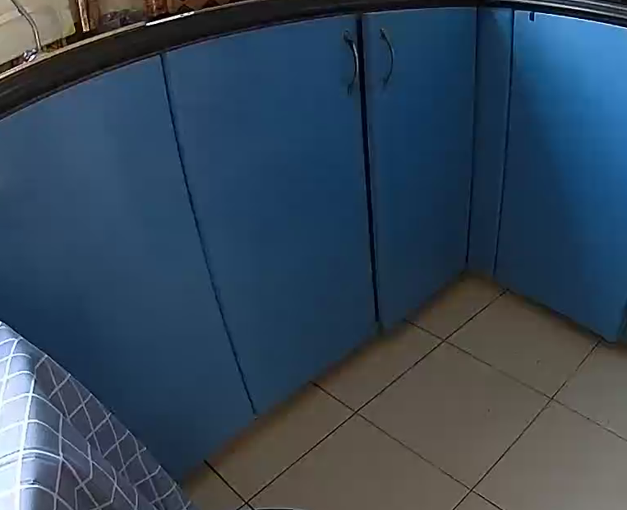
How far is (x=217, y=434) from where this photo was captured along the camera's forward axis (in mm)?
924

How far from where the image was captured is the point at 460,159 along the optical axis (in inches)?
45.57

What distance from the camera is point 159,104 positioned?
66.5 cm

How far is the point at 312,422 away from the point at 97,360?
486mm

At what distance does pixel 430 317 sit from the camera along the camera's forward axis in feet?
4.106

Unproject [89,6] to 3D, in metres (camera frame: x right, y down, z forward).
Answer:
(-0.506, -0.567, 0.940)

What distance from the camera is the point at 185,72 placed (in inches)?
26.49

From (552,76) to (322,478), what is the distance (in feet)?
3.084

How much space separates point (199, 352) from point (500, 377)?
65.4cm

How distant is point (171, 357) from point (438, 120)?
2.354 feet

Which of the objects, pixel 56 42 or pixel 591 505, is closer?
pixel 591 505

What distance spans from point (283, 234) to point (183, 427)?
0.387 metres

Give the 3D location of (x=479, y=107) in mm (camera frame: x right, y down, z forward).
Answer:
(369, -363, 1119)

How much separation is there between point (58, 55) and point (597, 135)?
3.133 feet

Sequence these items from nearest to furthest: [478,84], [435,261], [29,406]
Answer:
[29,406]
[478,84]
[435,261]

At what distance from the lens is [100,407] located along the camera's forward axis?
420mm

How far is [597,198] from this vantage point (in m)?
0.957

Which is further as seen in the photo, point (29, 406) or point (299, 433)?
point (299, 433)

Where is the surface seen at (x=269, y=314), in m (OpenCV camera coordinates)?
(-0.081, 0.108, 0.931)

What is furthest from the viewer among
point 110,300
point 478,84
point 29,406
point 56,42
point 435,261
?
point 435,261

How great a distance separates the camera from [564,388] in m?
0.986

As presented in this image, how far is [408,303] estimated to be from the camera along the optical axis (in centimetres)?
120.8
